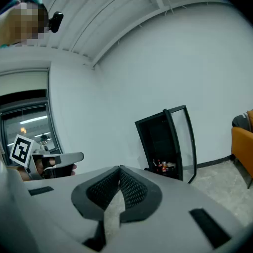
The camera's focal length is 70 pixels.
Tell me which of the spot at pixel (139, 108) and the fridge at pixel (163, 143) sits nearer to the lens.
Answer:
the fridge at pixel (163, 143)
Tell me which of the spot at pixel (57, 150) and the spot at pixel (163, 81) sits nearer to the lens.
Answer:
the spot at pixel (57, 150)
Tell me which of the spot at pixel (146, 77) and the spot at pixel (107, 76) sits nearer to the lens.
Answer:
the spot at pixel (146, 77)
Tell me which of the spot at pixel (92, 158) and the spot at pixel (84, 69) sits nearer to the lens.
Answer:
the spot at pixel (92, 158)
How far is it from the spot at pixel (84, 69) over to the fridge at pixel (163, 143)? (Unit: centimetres) A rough figure will do. Say it as you would aloud.
Answer:
two hundred nine centimetres
Please compute the straight-line distance between the spot at pixel (139, 108) and the spot at pixel (92, 158). (Unit: centimetres) A rough figure will do. Say it as you would aloud.
Answer:
one hundred six centimetres
So how far is the spot at pixel (57, 150) from the spot at pixel (163, 81)? (Unit: centimetres) A rough figure will do. Say it as you would aloud.
Answer:
one hundred seventy-eight centimetres
Kindly provide the distance between the spot at pixel (146, 77) and the spot at pixel (107, 76). (Unit: centimetres) A rough figure will do. Say it as you would aloud.
Answer:
eighty-four centimetres
